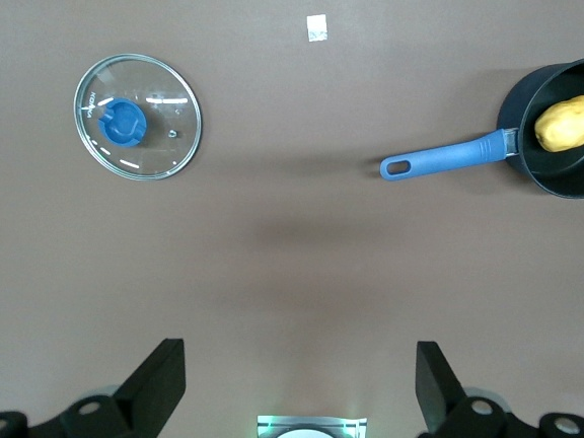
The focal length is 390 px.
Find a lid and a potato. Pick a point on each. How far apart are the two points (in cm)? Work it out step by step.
Lid: at (138, 130), depth ≈ 50.0 cm
Potato: at (568, 124), depth ≈ 49.3 cm
Difference in the image plane ≈ 54.7 cm
Depth difference = 50.0 − 49.3 = 0.7 cm
Straight-line distance = √(difference in the image plane² + depth difference²) = √(54.7² + 0.7²) = 54.7 cm
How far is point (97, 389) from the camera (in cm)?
66.9
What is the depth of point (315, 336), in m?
0.641
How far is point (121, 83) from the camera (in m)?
0.528
